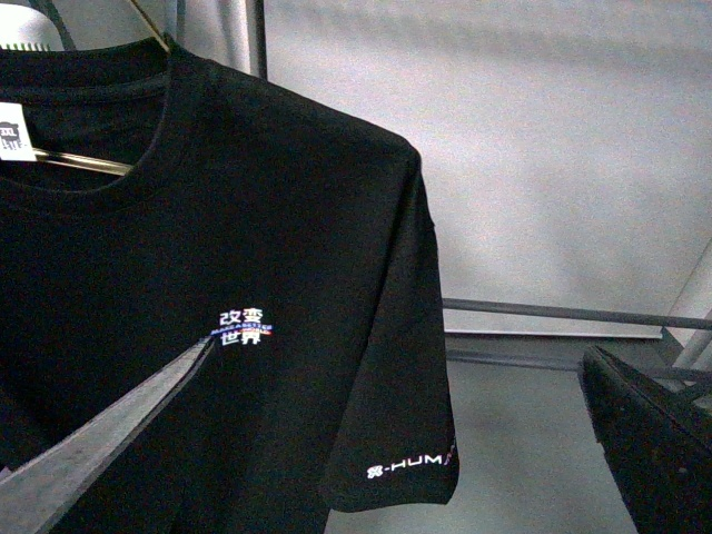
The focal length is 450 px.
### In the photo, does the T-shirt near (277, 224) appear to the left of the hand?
yes

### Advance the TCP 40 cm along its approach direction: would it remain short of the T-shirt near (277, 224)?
no

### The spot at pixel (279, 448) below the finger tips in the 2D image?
yes

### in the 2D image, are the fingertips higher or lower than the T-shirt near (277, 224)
lower

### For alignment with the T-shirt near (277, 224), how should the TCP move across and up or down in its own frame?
left: 6.2 cm, down: 5.3 cm

